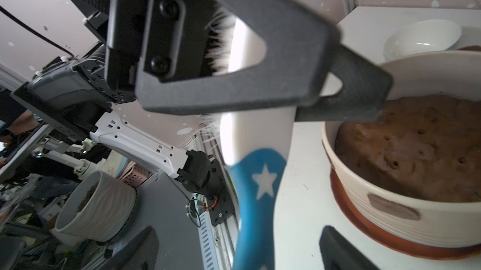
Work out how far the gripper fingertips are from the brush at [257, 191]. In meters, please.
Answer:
0.038 meters.
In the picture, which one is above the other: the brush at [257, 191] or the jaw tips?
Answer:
The brush at [257, 191].
